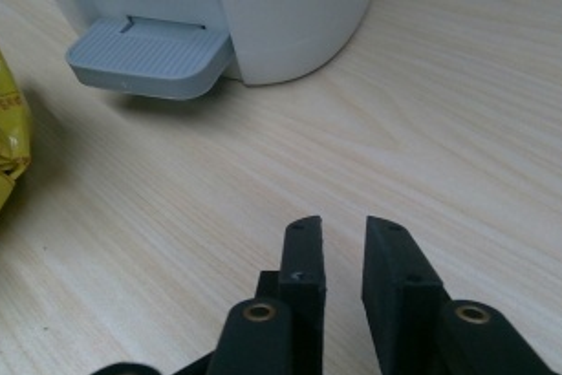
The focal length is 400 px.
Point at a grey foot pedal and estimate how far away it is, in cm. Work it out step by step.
Location: (145, 57)
Edges: (69, 47), (225, 67)
Apparent span = sqrt((225 - 69)^2 + (67 - 47)^2) = 157 px
True span ≈ 7.1 cm
Depth = focal length * true span / apparent span = 400 * 7.1 / 157 = 18.1 cm
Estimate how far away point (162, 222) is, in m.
0.160
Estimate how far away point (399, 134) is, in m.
0.179
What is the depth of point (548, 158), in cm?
16.9
